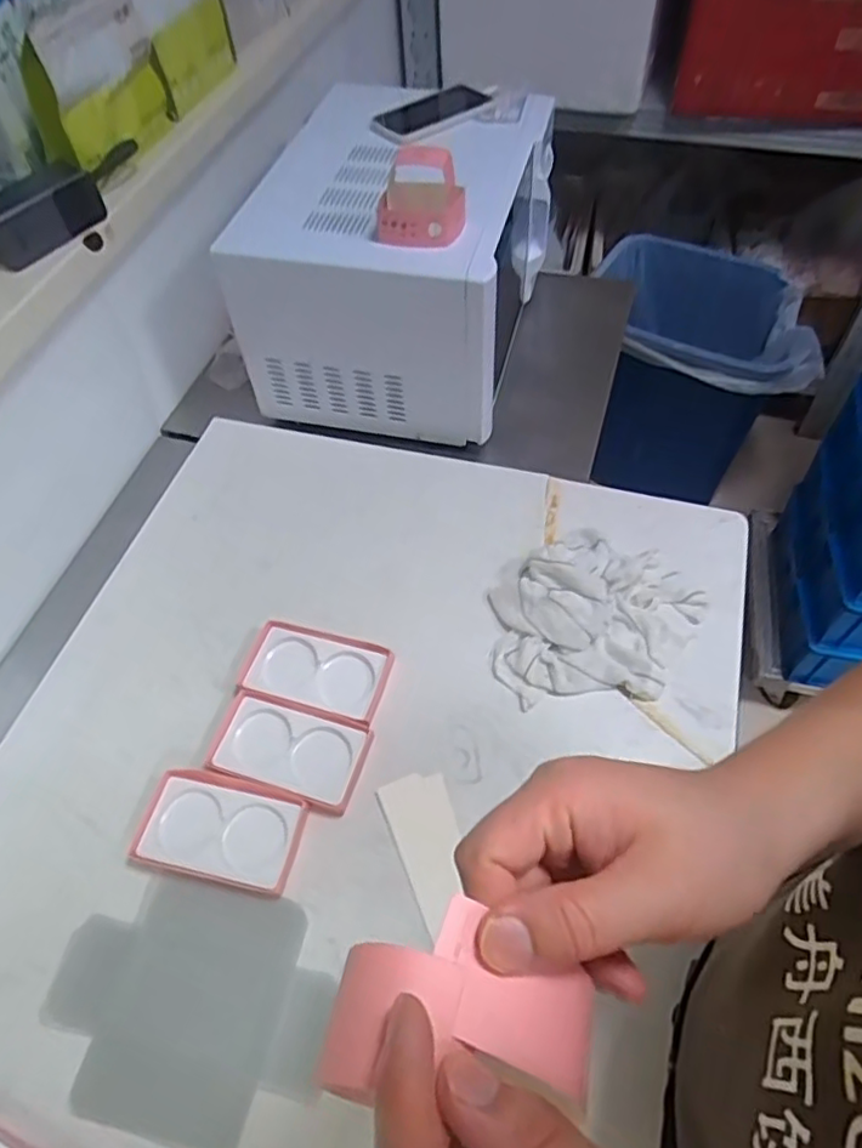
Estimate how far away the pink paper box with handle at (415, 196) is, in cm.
71.5
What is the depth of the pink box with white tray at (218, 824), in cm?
64.5
